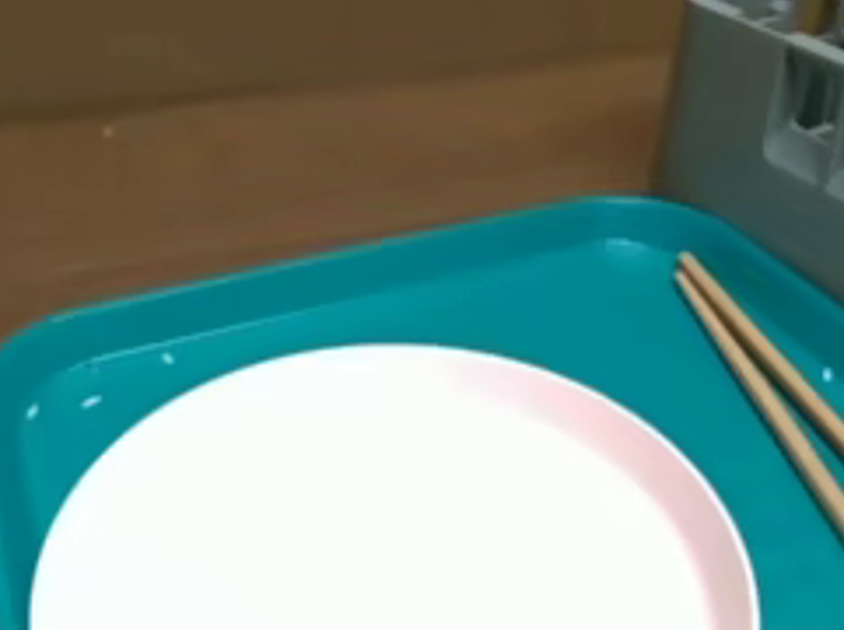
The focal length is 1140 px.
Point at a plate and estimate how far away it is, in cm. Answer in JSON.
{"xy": [393, 582], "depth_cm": 31.3}
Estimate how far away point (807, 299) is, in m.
0.420
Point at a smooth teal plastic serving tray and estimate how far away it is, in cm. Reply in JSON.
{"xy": [534, 285], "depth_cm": 45.3}
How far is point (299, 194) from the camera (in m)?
0.526
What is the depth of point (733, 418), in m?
0.382
